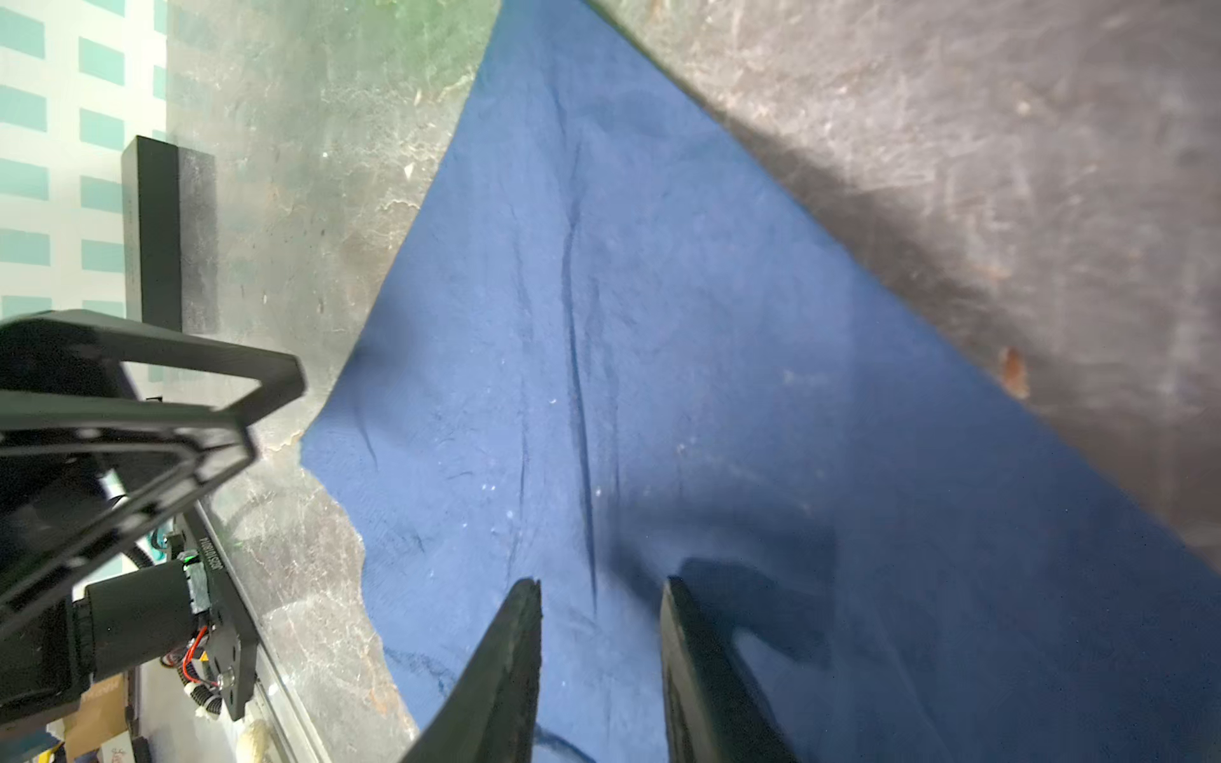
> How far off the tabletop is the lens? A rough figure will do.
It's 4 inches up.
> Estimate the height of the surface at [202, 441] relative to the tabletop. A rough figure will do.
Its height is 2 inches.
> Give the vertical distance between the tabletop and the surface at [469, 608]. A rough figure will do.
It's 0 inches up.
